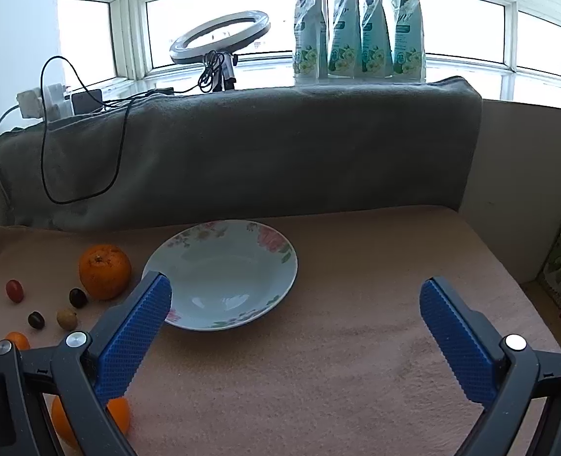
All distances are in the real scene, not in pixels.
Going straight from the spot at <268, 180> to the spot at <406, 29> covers 37 cm.
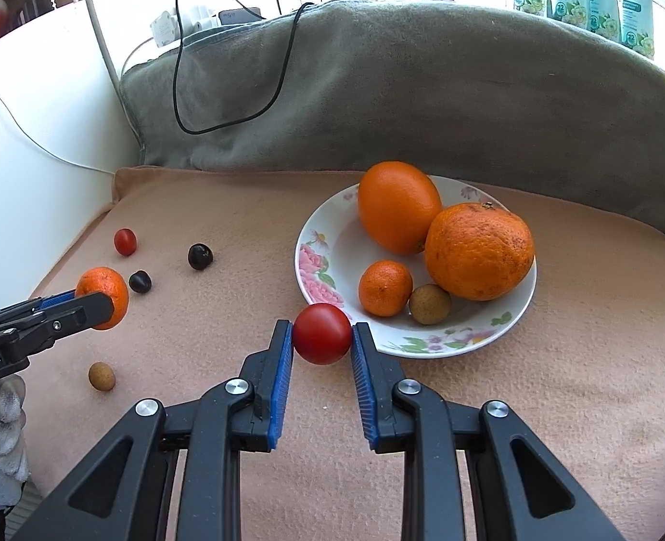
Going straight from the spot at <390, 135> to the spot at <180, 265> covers 24 cm.
